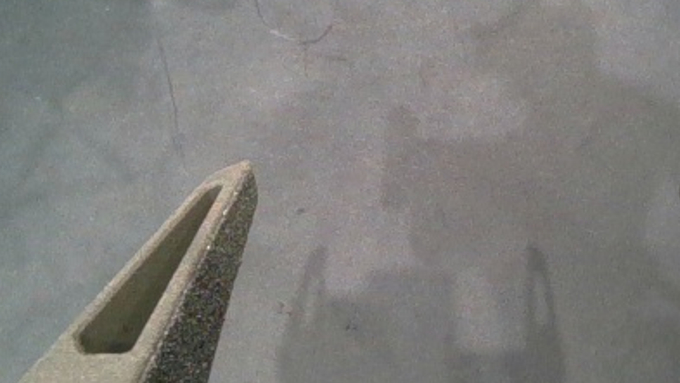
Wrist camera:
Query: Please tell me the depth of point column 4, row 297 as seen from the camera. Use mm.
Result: 285 millimeters.
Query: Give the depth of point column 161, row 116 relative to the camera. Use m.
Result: 0.288 meters.
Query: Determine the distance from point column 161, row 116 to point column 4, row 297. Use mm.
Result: 110 millimeters.
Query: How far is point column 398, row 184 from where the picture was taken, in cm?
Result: 27.0 centimeters.
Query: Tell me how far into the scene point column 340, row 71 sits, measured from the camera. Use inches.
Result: 11.0 inches.
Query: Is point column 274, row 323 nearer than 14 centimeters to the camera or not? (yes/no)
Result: No.
